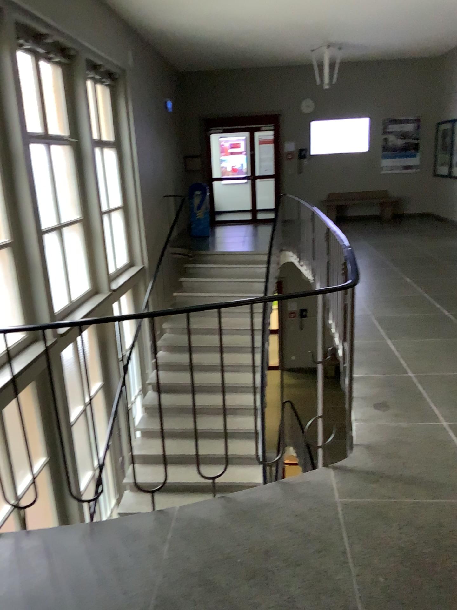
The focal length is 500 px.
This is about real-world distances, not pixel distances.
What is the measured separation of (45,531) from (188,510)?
606 mm

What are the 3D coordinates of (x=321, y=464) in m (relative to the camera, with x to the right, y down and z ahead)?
(0.47, 0.83, 2.51)

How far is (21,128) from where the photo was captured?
412cm

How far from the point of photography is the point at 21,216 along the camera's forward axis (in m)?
4.26

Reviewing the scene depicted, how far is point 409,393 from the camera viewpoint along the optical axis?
3.25m

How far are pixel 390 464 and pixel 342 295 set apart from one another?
4.19 ft

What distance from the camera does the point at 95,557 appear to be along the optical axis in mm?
1982

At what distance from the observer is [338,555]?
6.38 feet

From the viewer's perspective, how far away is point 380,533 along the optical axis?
2.04 m

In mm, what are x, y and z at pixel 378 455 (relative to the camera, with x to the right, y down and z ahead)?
(774, 803, 2582)

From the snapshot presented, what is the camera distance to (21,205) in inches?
167

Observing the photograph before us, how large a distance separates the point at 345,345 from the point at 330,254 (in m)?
1.09

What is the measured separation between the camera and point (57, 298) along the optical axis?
186 inches

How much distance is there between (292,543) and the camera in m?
2.01

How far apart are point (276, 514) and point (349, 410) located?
3.47ft

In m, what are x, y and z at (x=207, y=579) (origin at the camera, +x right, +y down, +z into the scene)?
(-0.08, 1.03, 1.86)
